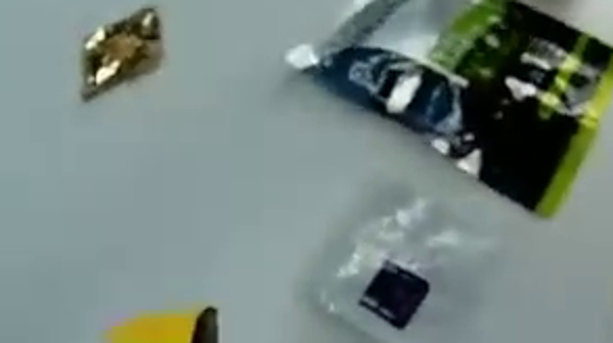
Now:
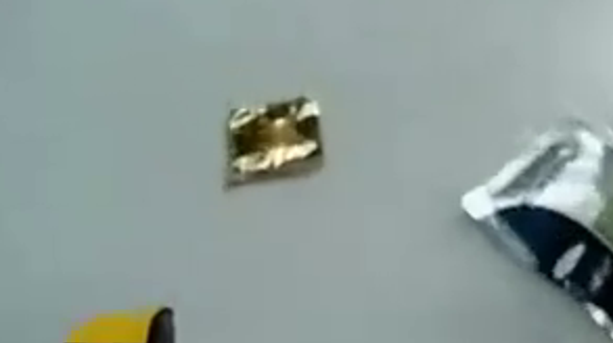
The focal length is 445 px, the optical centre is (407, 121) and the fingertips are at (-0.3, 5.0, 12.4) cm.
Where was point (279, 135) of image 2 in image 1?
[126, 45]
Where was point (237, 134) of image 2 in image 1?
[91, 55]
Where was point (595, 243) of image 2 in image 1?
[433, 76]
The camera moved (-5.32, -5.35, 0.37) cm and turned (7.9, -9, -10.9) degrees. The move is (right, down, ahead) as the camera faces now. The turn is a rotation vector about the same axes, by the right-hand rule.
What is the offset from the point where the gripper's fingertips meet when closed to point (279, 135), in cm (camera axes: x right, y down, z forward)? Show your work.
Same point in image 1: (126, 45)
Lens distortion: too large to triangulate
Estimated depth ≈ 27.9 cm
Right of the camera ≈ -8.2 cm
Down from the camera ≈ 0.9 cm
Offset = (right, down, depth) − fingertips = (-8.2, 0.9, 27.9) − (-0.3, 5.0, 12.4) = (-7.9, -4.1, 15.5) cm
Between the fingers? no
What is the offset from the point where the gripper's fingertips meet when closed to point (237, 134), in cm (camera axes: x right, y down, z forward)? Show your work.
Same point in image 1: (91, 55)
Lens distortion: too large to triangulate
Estimated depth ≈ 27.9 cm
Right of the camera ≈ -11.2 cm
Down from the camera ≈ 0.9 cm
Offset = (right, down, depth) − fingertips = (-11.2, 0.9, 27.9) − (-0.3, 5.0, 12.4) = (-10.9, -4.1, 15.5) cm
Between the fingers? no
